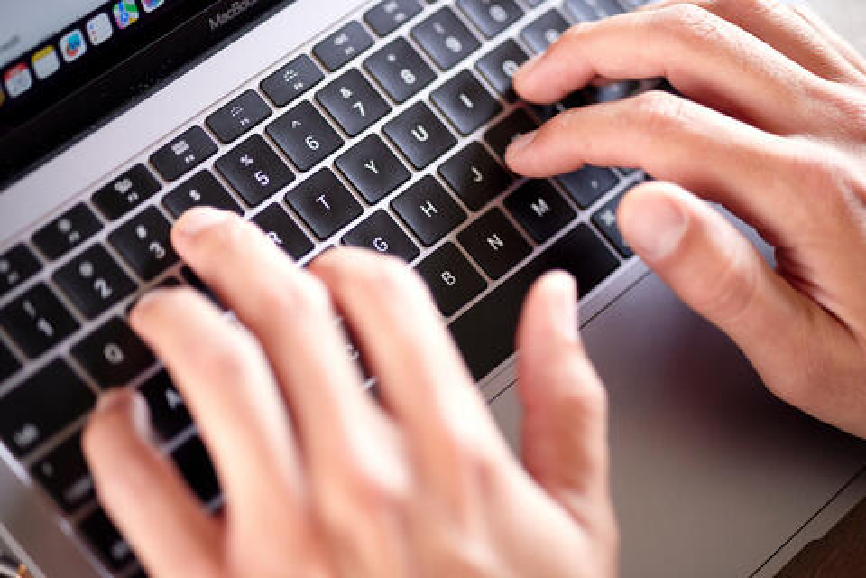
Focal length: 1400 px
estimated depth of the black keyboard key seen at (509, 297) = 366 millimetres.
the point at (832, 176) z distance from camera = 348 millimetres.
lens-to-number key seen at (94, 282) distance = 345 millimetres.
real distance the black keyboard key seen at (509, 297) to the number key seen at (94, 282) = 106 millimetres.
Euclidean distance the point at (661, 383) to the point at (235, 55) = 142 millimetres.
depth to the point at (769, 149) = 349 millimetres.
